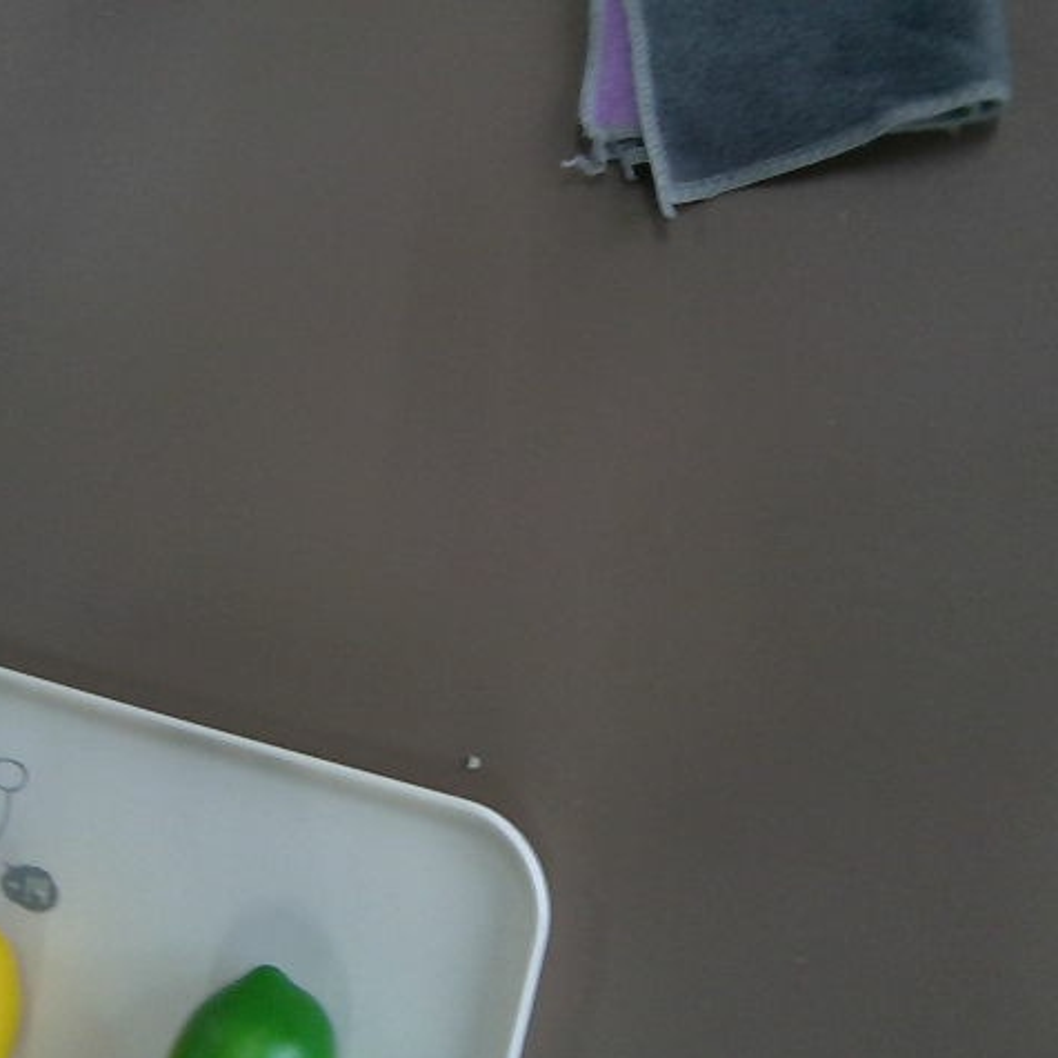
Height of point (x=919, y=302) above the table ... 0.0 cm
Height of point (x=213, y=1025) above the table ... 3.7 cm
